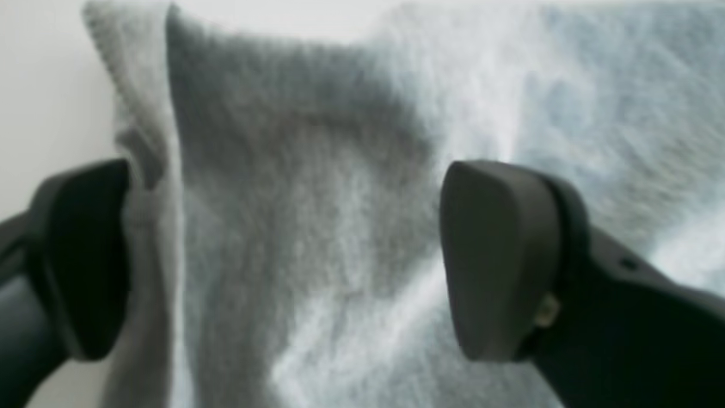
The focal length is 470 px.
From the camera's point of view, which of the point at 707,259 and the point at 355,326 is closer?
the point at 355,326

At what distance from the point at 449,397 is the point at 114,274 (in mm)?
80

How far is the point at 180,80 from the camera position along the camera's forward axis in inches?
3.76

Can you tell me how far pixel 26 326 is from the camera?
0.065 m

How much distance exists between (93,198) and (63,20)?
49 millimetres

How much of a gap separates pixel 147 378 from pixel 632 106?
0.145m

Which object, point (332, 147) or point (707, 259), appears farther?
point (707, 259)

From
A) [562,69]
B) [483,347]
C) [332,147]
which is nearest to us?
[483,347]

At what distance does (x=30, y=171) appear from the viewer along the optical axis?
0.095 metres

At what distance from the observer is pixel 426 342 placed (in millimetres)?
112

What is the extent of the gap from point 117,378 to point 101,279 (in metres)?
0.024

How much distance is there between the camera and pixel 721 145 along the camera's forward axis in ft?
0.490

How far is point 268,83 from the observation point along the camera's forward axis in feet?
0.330

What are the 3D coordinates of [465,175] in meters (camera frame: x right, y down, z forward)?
(0.019, -0.005, 0.093)

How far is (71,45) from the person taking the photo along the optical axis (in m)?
0.099

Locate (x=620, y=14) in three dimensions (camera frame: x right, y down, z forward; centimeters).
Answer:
(7.5, -5.6, 15.1)

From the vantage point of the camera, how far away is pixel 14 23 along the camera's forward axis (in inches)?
3.74

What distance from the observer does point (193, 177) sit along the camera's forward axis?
0.099 m

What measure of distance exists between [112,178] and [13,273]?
2.8 cm

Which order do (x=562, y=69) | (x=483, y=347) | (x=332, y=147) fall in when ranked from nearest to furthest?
(x=483, y=347)
(x=332, y=147)
(x=562, y=69)

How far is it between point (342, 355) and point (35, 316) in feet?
0.199

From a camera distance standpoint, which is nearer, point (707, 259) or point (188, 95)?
point (188, 95)

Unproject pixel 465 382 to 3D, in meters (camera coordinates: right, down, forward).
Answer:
(0.024, 0.043, 0.115)
